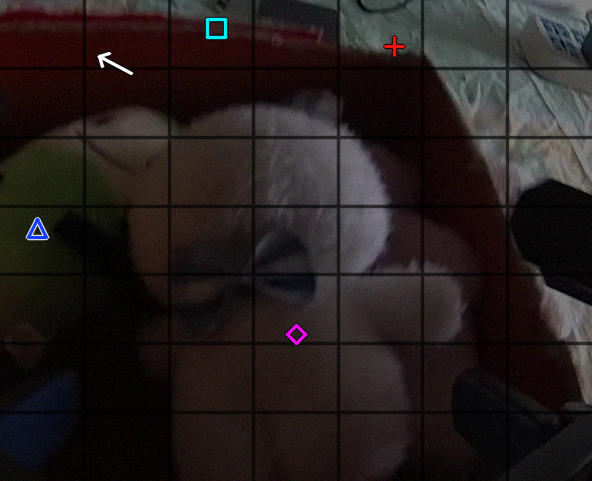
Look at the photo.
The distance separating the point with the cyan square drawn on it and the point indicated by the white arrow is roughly fifty millimetres.
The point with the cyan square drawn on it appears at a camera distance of two hundred twenty-two millimetres.
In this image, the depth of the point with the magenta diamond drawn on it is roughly one hundred forty-eight millimetres.
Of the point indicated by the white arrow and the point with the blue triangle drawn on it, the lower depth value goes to the point with the blue triangle drawn on it.
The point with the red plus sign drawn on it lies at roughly five hundred seven millimetres from the camera.
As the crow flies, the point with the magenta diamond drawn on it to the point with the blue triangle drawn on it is eighty-five millimetres.
